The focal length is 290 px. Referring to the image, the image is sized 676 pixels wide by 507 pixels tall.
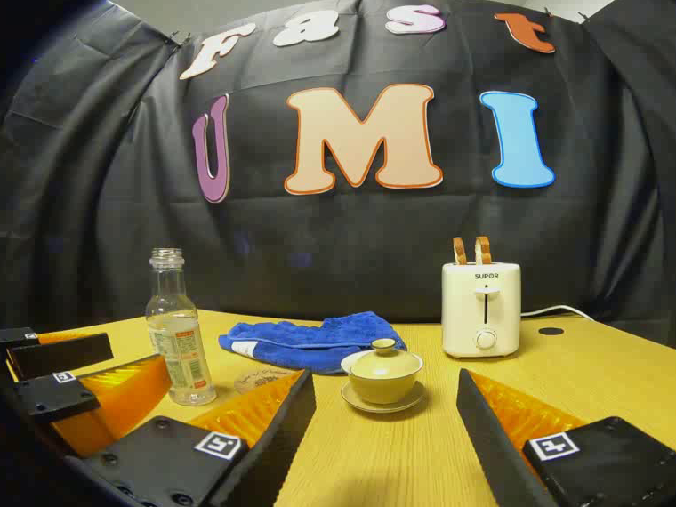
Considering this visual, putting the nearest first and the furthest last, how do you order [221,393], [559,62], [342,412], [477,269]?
[342,412] → [221,393] → [477,269] → [559,62]

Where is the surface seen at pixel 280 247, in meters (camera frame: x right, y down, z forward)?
(-0.150, -0.017, 0.723)

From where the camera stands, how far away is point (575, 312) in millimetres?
515

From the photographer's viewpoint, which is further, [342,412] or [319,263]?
[319,263]

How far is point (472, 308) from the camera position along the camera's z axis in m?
0.381

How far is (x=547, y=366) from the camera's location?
0.297 metres

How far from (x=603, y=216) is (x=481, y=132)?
15.72 inches

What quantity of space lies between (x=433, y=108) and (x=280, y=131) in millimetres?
406

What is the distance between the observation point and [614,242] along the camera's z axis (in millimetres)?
442

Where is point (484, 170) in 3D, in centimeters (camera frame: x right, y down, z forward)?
(33.4, -22.4, 56.9)

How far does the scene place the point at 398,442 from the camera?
0.202m

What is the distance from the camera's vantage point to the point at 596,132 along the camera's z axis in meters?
0.440

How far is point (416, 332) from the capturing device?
1.921 feet

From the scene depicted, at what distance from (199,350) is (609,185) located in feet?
2.974

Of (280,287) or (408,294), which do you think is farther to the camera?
(280,287)

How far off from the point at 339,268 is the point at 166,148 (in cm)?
77.6

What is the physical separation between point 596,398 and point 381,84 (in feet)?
2.804

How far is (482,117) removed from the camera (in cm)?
56.0

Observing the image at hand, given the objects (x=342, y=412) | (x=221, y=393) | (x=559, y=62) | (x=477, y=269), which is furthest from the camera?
(x=559, y=62)

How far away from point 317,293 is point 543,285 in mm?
569

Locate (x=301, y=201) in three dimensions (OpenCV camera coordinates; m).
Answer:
(-0.092, -0.145, 0.691)

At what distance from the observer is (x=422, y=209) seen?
2.024 ft

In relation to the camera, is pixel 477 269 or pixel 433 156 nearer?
pixel 477 269
